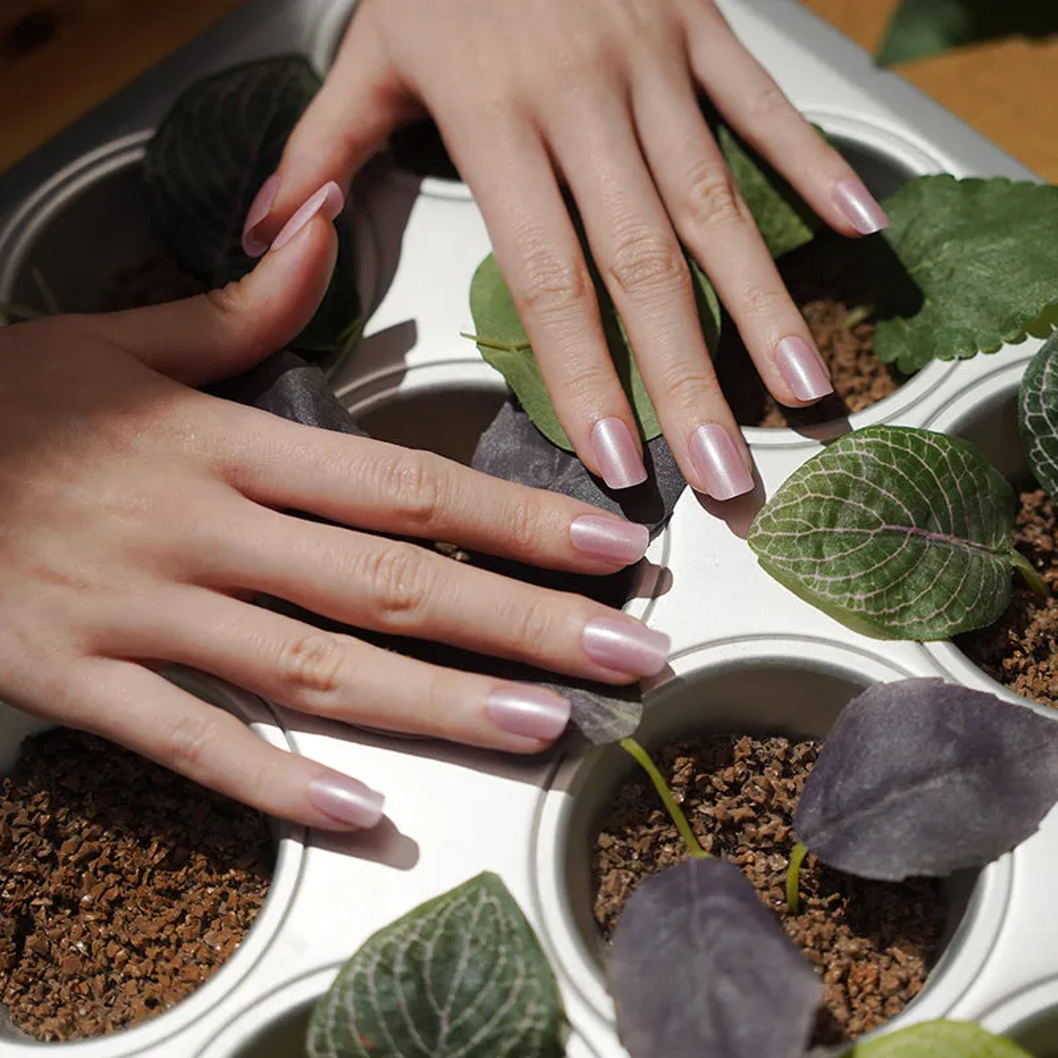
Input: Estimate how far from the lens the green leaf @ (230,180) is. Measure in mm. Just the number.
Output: 280
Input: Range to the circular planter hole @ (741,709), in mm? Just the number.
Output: 250
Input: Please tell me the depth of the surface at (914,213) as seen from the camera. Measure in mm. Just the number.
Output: 269
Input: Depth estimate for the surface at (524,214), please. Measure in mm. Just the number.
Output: 262
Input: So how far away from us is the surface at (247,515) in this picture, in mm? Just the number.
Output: 241
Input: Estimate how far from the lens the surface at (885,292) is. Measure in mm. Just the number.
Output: 275
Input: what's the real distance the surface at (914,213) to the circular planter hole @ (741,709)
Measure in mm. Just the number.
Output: 90
